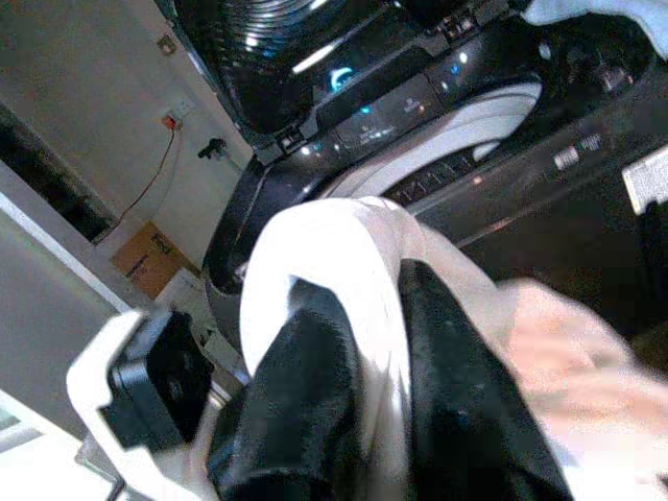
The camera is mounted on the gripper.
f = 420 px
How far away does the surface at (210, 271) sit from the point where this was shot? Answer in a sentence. Its depth is about 0.578 meters.
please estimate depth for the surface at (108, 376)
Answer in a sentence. It's about 0.137 meters away.
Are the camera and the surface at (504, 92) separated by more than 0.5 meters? yes
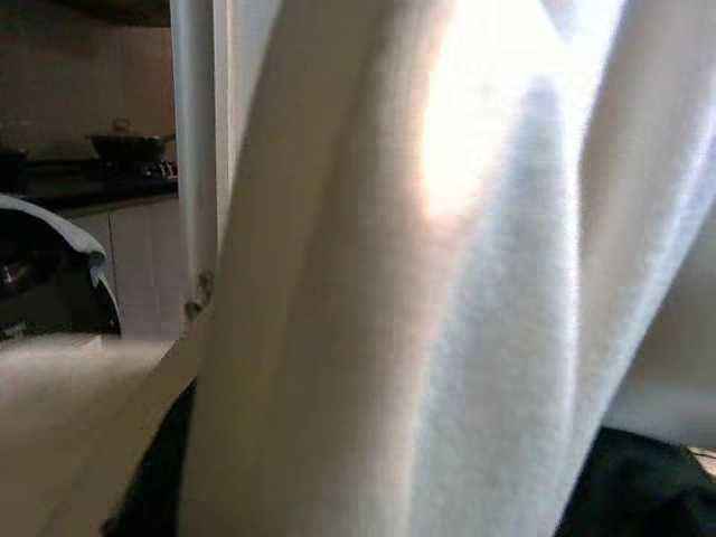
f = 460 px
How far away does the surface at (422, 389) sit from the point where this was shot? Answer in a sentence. Its depth is about 0.055 meters.
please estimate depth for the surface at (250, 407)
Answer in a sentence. It's about 0.057 meters away.
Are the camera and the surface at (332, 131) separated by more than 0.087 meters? no
